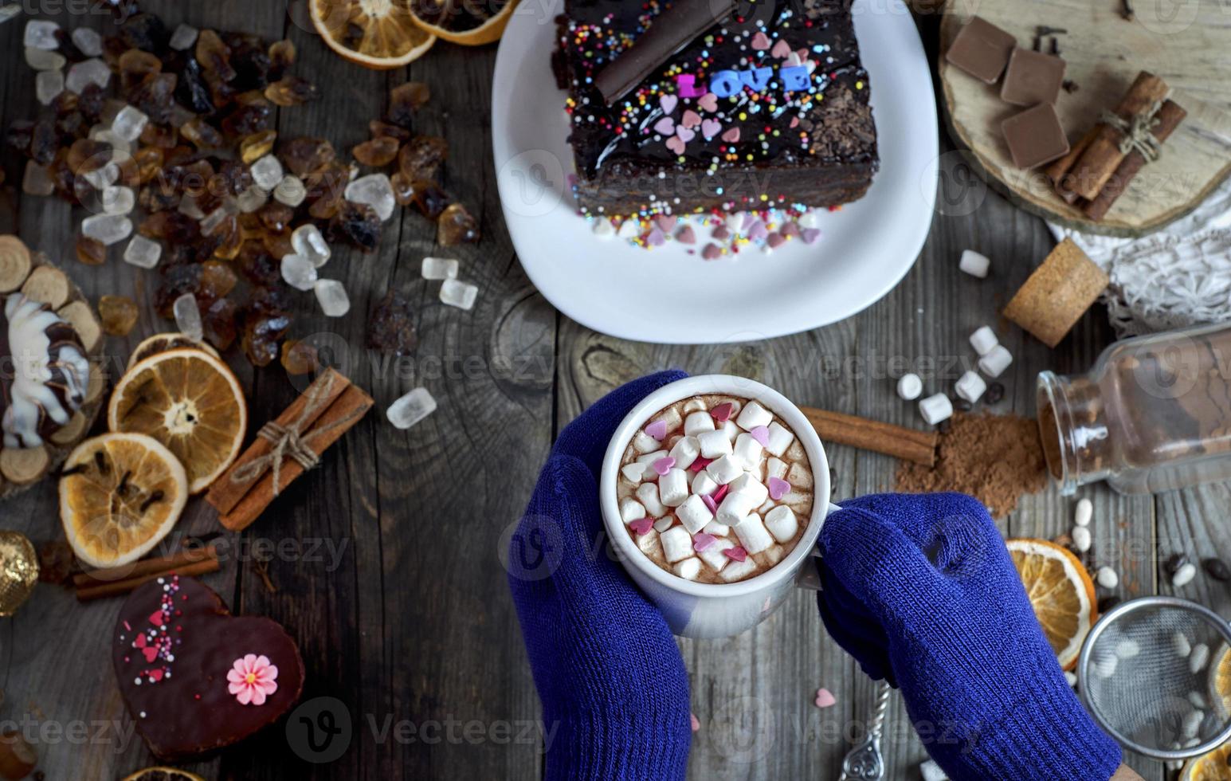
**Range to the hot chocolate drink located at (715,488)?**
51.5 centimetres

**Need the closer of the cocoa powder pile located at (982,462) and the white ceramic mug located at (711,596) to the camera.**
the white ceramic mug

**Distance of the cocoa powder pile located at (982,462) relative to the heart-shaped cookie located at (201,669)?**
36.6 centimetres

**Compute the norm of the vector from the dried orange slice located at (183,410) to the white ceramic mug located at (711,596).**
30.7 centimetres

